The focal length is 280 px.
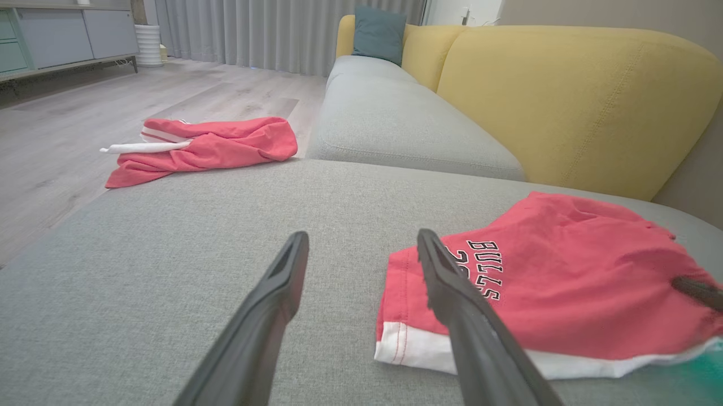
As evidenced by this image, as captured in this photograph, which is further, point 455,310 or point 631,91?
point 631,91

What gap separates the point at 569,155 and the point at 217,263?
0.752 m

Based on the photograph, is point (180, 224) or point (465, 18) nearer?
point (180, 224)

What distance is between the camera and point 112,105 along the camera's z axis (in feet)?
5.284

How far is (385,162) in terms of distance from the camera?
0.646m

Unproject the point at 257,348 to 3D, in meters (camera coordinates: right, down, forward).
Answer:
(-0.025, 0.032, 0.065)

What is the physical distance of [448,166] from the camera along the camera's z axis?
65.9 centimetres

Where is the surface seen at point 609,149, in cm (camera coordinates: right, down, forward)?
(55.1, -14.5, 59.2)

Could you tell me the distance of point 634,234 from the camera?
26.5 cm

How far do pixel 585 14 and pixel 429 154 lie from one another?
944mm

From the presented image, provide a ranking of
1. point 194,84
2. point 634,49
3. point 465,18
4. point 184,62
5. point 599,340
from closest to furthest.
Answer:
point 599,340
point 634,49
point 465,18
point 194,84
point 184,62

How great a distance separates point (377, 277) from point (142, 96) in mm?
2352

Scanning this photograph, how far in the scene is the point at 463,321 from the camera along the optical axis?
0.068m

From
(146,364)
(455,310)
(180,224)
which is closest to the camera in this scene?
(455,310)

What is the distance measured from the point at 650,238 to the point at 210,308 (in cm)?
40.2

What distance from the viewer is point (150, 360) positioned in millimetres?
173

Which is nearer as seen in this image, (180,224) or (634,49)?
(180,224)

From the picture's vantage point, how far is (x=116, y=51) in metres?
2.091

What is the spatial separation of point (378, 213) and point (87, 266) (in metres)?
0.280

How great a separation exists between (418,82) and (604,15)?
3.588 ft

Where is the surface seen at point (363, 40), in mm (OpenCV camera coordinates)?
(19, -1556, 2422)

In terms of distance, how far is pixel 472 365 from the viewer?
2.39 inches

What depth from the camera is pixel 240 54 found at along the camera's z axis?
329.3 cm
